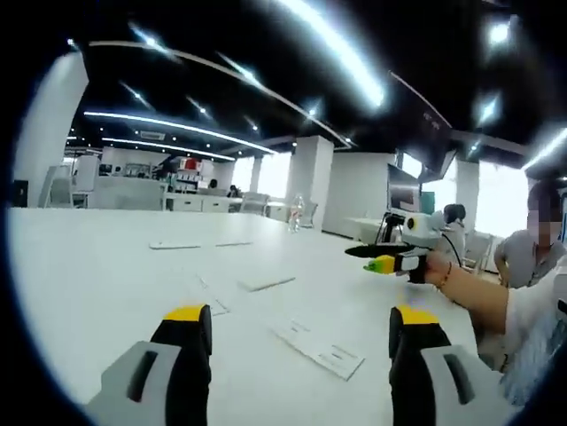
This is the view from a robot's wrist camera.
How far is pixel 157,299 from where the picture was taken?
0.177 metres.

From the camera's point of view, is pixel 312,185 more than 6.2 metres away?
Nope.

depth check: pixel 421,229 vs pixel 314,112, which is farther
Pixel 314,112.

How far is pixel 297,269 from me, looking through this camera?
0.394 metres.

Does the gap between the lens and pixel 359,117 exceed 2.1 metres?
Yep.

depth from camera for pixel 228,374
0.109 metres.

